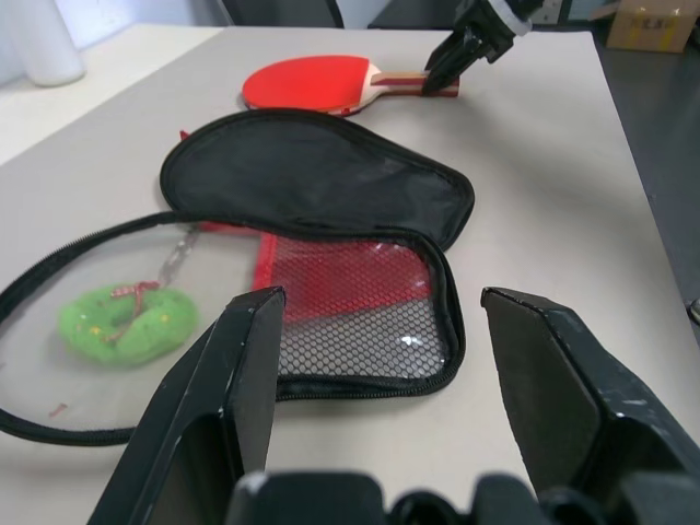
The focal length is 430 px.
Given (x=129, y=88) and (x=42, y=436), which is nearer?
(x=42, y=436)

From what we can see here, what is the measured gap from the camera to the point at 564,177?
346mm

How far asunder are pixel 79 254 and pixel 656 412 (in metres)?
0.331

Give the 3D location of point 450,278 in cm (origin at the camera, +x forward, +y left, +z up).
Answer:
(25.5, -5.9, -0.8)

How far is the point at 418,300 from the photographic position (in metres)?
0.251

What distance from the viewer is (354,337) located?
0.772 ft

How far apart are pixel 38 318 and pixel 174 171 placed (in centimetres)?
16.7

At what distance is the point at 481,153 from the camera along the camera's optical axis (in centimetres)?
38.0

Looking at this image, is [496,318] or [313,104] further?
[313,104]

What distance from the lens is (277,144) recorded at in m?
0.396

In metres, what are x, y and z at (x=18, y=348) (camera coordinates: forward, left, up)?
(0.239, 0.186, -0.047)

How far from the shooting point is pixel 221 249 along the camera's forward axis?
29.4 cm

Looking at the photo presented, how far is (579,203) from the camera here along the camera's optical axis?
1.049 ft

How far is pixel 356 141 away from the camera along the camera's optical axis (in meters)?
0.397

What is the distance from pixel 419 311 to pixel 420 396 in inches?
2.08

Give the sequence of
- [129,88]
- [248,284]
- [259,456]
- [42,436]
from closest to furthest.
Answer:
[259,456] < [42,436] < [248,284] < [129,88]

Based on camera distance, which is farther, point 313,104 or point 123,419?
point 313,104

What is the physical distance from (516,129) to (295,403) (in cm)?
33.4

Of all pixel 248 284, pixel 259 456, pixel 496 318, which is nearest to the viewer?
pixel 259 456

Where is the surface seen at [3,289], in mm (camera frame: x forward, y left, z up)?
(273, 222, -16)

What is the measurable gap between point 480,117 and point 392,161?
0.412 ft

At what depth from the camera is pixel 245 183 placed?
1.159 feet

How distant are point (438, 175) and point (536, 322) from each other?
29.0 cm
